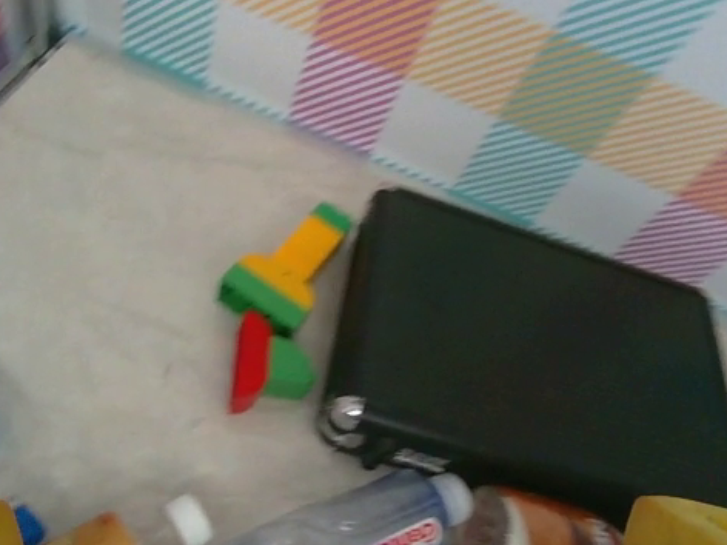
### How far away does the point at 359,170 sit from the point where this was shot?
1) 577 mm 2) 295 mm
1

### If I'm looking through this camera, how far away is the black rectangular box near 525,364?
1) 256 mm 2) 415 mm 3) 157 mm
2

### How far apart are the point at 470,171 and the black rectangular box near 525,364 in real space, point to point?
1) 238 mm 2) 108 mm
1

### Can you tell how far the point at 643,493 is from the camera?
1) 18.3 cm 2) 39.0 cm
2

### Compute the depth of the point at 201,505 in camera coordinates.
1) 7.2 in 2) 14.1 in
2

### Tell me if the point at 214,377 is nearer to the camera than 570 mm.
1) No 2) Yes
2

